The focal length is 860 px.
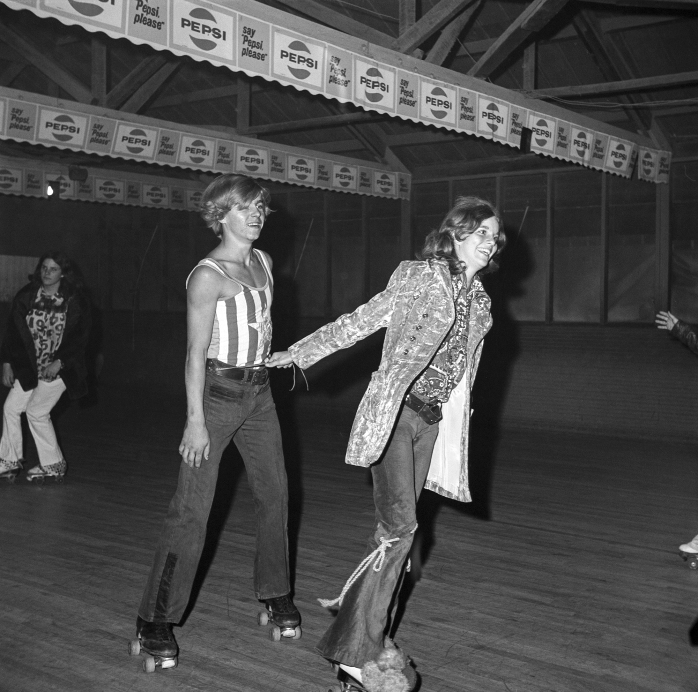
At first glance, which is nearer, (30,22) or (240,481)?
(240,481)

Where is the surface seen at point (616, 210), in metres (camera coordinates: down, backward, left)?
(-1.71, -10.79, -3.38)

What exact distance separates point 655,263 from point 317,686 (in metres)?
8.67

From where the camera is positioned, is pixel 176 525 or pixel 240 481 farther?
pixel 240 481

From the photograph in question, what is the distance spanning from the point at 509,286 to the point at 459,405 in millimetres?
8364

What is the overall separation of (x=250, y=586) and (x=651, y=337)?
7.36m

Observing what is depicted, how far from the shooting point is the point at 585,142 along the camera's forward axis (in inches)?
346

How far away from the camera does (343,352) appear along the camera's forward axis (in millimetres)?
12430

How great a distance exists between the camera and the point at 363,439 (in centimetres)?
291

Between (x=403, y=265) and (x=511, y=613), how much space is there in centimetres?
189

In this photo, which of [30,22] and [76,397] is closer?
[76,397]

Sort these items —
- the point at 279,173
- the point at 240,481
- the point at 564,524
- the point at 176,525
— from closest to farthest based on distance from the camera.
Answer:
the point at 176,525, the point at 564,524, the point at 240,481, the point at 279,173

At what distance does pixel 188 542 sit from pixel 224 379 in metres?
0.64

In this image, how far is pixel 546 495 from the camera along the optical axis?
269 inches

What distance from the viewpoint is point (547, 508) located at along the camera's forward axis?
20.9ft

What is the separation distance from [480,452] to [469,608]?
4970 mm

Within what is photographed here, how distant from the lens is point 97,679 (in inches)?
124

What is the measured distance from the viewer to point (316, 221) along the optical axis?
44.3 feet

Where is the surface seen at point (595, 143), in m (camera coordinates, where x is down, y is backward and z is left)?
(-2.11, -8.92, -2.58)

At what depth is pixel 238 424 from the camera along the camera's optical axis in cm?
337

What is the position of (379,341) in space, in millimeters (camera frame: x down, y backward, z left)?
(-65, -11750, -415)

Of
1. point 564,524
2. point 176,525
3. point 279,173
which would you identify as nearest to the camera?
point 176,525

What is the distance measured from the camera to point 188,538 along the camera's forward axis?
3.29 metres
